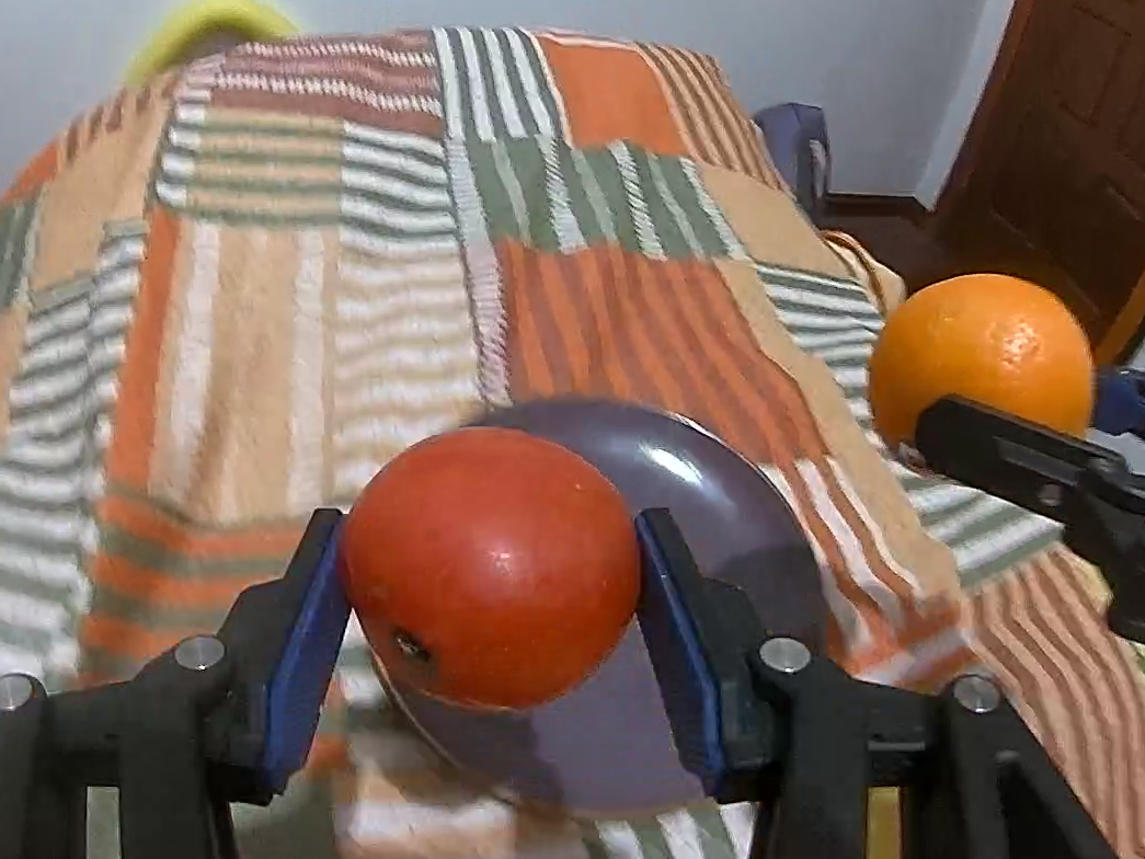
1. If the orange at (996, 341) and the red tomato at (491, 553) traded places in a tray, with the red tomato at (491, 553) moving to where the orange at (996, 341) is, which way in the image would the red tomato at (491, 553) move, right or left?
right
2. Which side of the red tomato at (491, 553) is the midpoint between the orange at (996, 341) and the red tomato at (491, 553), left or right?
right
